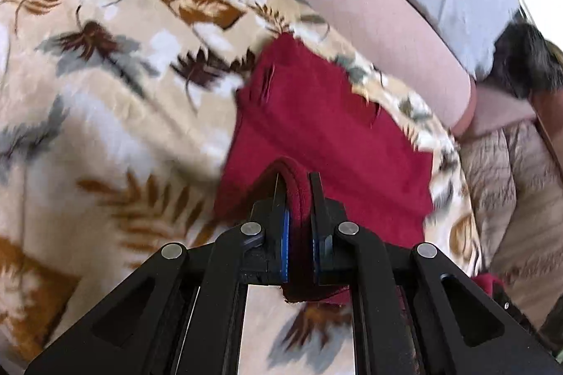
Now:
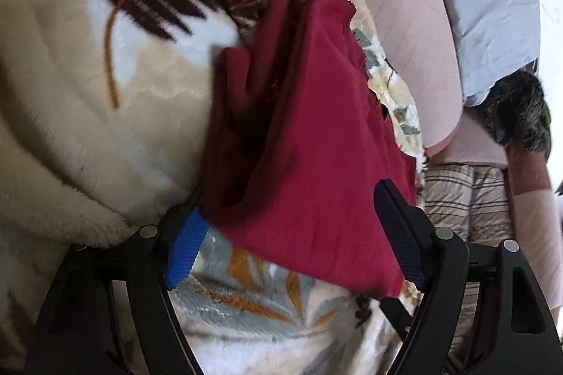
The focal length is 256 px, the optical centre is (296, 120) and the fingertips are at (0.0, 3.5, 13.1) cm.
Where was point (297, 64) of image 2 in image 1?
[271, 93]
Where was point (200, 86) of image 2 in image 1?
[230, 105]
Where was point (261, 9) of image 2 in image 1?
[253, 66]
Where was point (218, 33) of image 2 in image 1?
[232, 83]
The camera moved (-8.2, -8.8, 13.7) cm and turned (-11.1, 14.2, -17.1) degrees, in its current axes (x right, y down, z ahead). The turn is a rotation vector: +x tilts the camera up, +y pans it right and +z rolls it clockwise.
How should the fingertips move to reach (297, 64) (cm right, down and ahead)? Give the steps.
Match in image 1: (271, 93)
Lens distortion: small
Without the rotation = (271, 93) rotated by (11.1, -14.2, 17.1) degrees = (220, 22)
Parallax in x = 220 - 297 = -77 px
Pixels from centre = 220 - 296 = -76 px
Depth = (focal length * move right - pixels from centre * move ahead) / parallax = (256 * (-8.2) - (-76) * 13.7) / (-77) = (-2099.2 - (-1041.2)) / (-77) = -1058 / (-77) = 13.7 cm
Right of the camera = (x - centre x) * depth / focal length = (297 - 296) * 13.7 / 256 = 0.1 cm
Down from the camera = (y - centre y) * depth / focal length = (64 - 120) * 13.7 / 256 = -3.0 cm
From the fingertips = (right, down, depth) - fingertips = (0.1, -3.0, 13.7) - (0.0, 3.5, 13.1) = (0.1, -6.5, 0.6) cm
Would the fingertips close on that exact spot? no
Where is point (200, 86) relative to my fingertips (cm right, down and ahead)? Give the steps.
Match in image 1: (230, 105)
Lens distortion: small
Without the rotation = (230, 105) rotated by (11.1, -14.2, 17.1) degrees = (169, 18)
Parallax in y = 18 - 86 = -68 px
Pixels from centre = 18 - 120 = -102 px
Depth = (focal length * move down - pixels from centre * move ahead) / parallax = (256 * (-8.8) - (-102) * 13.7) / (-68) = (-2252.8 - (-1397.4)) / (-68) = -855.4 / (-68) = 12.6 cm
Right of the camera ≈ -5.0 cm
Down from the camera ≈ -1.8 cm
From the fingertips = (right, down, depth) - fingertips = (-5.0, -1.8, 12.6) - (0.0, 3.5, 13.1) = (-5.0, -5.3, -0.5) cm
Would the fingertips close on that exact spot? no
